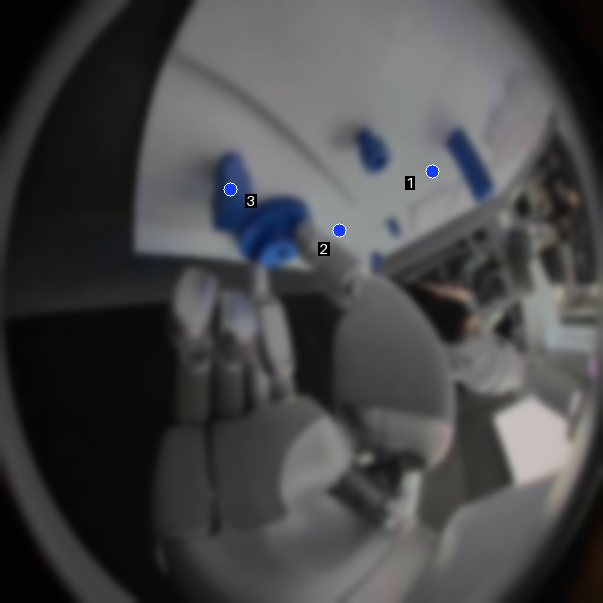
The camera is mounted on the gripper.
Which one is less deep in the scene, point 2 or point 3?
point 3
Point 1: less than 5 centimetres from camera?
no
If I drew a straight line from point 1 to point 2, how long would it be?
10.7 centimetres
